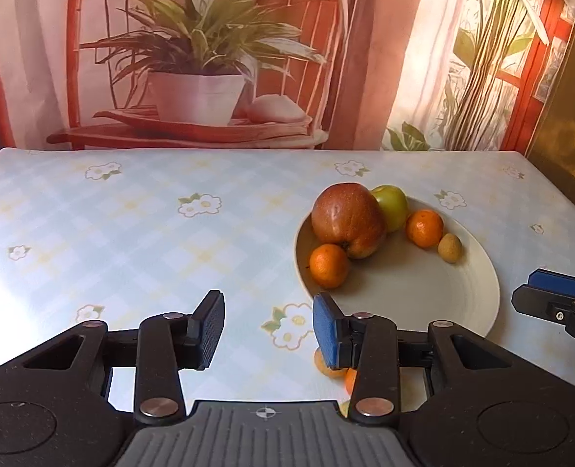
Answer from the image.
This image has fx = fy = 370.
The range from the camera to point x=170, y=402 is 0.06 m.
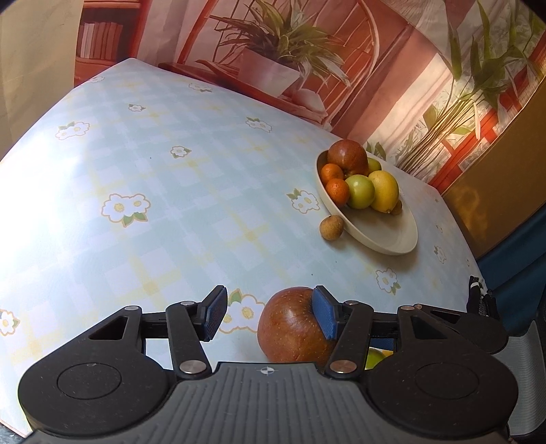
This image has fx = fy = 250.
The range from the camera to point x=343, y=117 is 0.59 m.
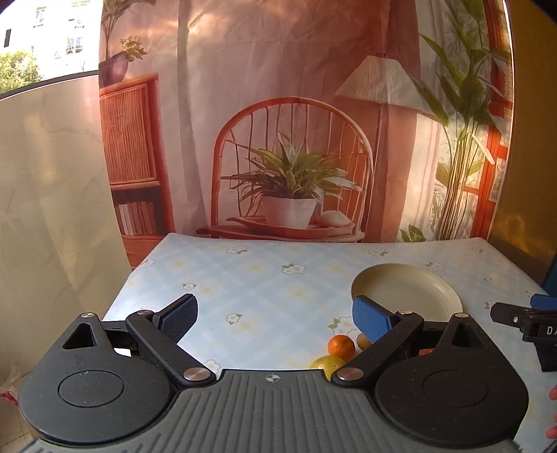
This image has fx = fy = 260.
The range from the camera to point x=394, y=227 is 0.70 m.
